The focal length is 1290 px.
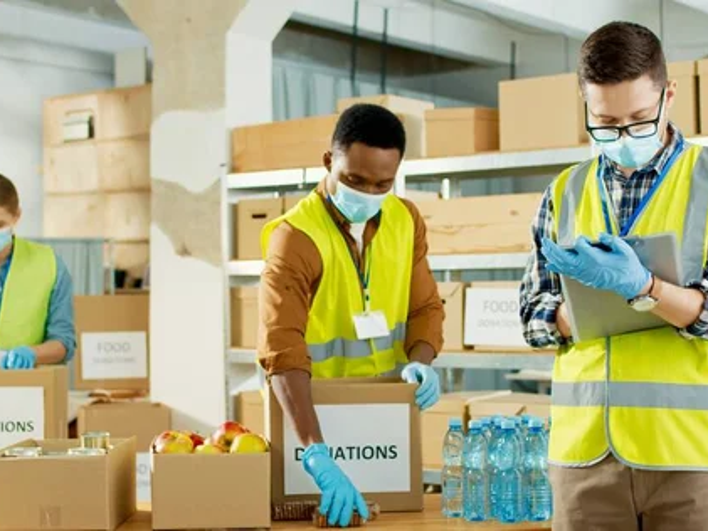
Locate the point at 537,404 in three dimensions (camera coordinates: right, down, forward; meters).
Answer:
(0.69, 0.52, 4.85)

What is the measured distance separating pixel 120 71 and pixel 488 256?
232 inches

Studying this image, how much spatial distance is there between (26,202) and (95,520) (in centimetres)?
808

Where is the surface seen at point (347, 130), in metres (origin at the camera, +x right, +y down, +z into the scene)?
(-0.02, -0.30, 2.87)

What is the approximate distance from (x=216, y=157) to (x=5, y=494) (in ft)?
11.0

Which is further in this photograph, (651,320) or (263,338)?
(263,338)

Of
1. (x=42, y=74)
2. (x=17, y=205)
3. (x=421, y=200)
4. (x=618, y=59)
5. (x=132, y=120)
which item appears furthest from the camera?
(x=42, y=74)

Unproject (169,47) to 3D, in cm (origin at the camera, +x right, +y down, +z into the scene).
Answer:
(-86, -101, 595)

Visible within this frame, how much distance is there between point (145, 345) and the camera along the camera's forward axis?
19.6 ft

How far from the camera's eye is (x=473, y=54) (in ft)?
34.5

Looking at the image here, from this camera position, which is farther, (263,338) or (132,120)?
(132,120)

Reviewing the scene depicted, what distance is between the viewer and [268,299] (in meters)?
2.80

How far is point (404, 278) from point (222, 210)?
2.90 m

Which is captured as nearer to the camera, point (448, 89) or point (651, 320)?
point (651, 320)

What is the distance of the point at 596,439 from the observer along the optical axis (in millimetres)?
2194

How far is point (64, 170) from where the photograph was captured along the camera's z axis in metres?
9.03

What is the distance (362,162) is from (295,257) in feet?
0.86

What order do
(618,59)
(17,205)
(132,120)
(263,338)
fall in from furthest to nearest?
(132,120) > (17,205) > (263,338) > (618,59)

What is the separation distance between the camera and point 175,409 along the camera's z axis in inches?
234

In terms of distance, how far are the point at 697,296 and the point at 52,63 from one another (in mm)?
9020

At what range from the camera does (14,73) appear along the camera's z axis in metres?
10.2

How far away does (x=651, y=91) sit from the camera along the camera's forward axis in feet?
7.06

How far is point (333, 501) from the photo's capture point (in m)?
2.62
